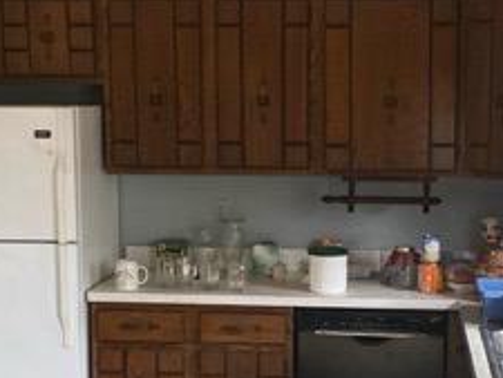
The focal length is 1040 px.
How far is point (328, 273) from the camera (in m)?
4.152
